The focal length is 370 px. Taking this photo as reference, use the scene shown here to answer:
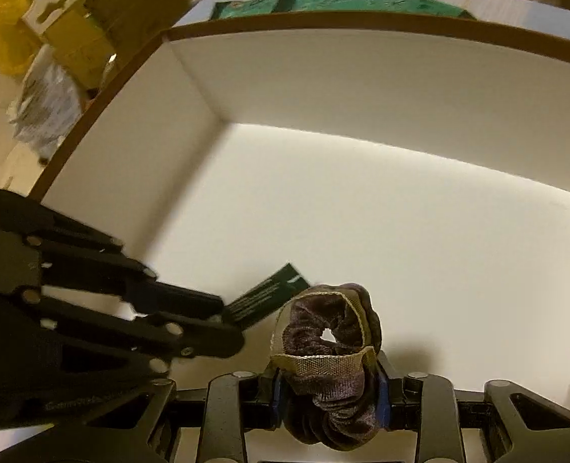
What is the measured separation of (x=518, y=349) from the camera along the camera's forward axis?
0.560 feet

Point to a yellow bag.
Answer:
[3, 21]

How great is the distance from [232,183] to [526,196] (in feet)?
0.722

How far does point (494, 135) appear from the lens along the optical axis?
200 mm

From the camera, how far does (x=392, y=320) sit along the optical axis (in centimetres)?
20.7

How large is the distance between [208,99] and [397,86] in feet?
0.579

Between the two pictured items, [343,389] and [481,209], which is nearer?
[343,389]

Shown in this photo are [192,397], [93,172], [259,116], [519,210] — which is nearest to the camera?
[192,397]

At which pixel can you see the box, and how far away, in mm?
(407, 87), 206 mm

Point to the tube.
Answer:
(265, 298)

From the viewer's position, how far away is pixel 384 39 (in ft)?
0.599

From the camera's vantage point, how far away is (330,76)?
0.231m

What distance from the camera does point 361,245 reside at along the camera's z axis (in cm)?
23.7

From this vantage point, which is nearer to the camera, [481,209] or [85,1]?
[481,209]

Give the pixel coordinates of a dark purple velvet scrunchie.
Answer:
(331, 349)

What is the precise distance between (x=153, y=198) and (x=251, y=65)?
13.2 cm

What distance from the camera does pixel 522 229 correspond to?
0.659 ft

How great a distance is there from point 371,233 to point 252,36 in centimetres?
15.4

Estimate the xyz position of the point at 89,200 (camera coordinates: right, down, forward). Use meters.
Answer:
(-0.146, -0.026, 0.256)

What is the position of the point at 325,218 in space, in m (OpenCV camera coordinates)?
(0.027, -0.009, 0.257)

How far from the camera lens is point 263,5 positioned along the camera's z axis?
1.354ft
